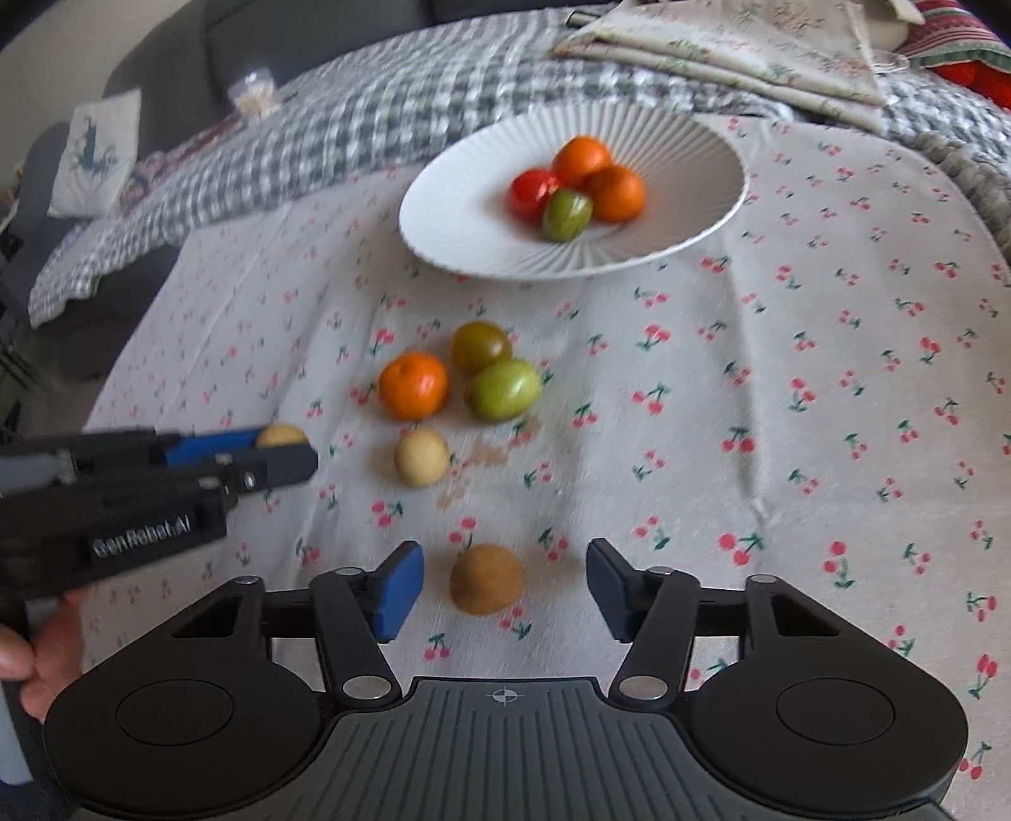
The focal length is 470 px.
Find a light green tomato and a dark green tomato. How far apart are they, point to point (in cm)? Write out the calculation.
Light green tomato: at (503, 390), depth ≈ 20.8 cm
Dark green tomato: at (481, 346), depth ≈ 22.3 cm
Difference across the image ≈ 2.5 cm
Depth difference = 22.3 - 20.8 = 1.5 cm
Straight-line distance = sqrt(difference across the image^2 + depth difference^2) = sqrt(2.5^2 + 1.5^2) = 2.9 cm
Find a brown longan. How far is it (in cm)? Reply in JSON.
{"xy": [484, 578], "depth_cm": 15.4}
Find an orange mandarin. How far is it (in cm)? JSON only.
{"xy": [414, 385], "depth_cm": 22.1}
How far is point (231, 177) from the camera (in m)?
0.434
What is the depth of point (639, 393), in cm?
20.7
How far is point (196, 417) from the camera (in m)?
0.297
